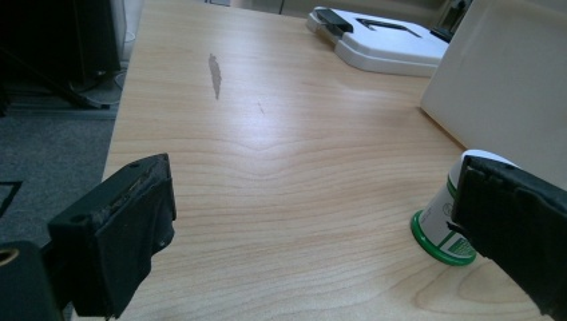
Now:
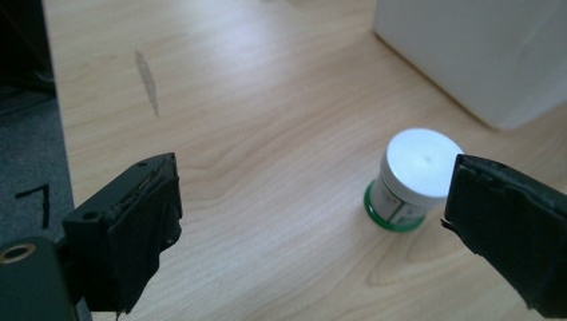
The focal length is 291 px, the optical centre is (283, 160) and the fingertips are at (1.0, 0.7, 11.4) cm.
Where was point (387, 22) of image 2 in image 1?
[434, 99]
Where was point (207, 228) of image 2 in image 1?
[246, 197]
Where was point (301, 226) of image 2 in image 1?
[344, 227]
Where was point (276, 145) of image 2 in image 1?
[326, 154]
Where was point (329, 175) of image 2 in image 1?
[376, 194]
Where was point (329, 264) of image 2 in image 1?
[372, 271]
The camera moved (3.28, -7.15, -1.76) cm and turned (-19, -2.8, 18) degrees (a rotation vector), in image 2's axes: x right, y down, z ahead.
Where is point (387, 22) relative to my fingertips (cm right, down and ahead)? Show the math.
Same point in image 1: (434, 99)
Lens distortion: small
Corrected for the turn = (434, 99) rotated by (19, 2.8, -18) degrees = (432, -75)
Parallax in y = -75 - 22 = -97 px
Pixels from centre = -75 - 160 = -235 px
Depth = (focal length · move down - pixels from centre · move ahead) / parallax = (291 · (-7.15) - (-235) · (-1.76)) / (-97) = (-2080.65 - 413.6) / (-97) = -2494.25 / (-97) = 25.7 cm
Right of the camera ≈ 9.2 cm
Down from the camera ≈ -12.4 cm
Offset = (right, down, depth) - fingertips = (9.2, -12.4, 25.7) - (1.0, 0.7, 11.4) = (8.2, -13.1, 14.3) cm
Between the fingers? no
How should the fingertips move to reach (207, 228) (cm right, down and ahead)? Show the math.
Same point in image 1: (246, 197)
Lens distortion: small
Corrected for the turn = (246, 197) rotated by (19, 2.8, -18) degrees = (258, 109)
Parallax in y = 109 - 228 = -119 px
Pixels from centre = 109 - 160 = -51 px
Depth = (focal length · move down - pixels from centre · move ahead) / parallax = (291 · (-7.15) - (-51) · (-1.76)) / (-119) = (-2080.65 - 89.76) / (-119) = -2170.41 / (-119) = 18.2 cm
Right of the camera = (x - centre x) · depth / focal length = (207 - 283) · 18.2 / 291 = -4.8 cm
Down from the camera = (y - centre y) · depth / focal length = (228 - 160) · 18.2 / 291 = 4.3 cm
Offset = (right, down, depth) - fingertips = (-4.8, 4.3, 18.2) - (1.0, 0.7, 11.4) = (-5.8, 3.6, 6.8) cm
Between the fingers? no
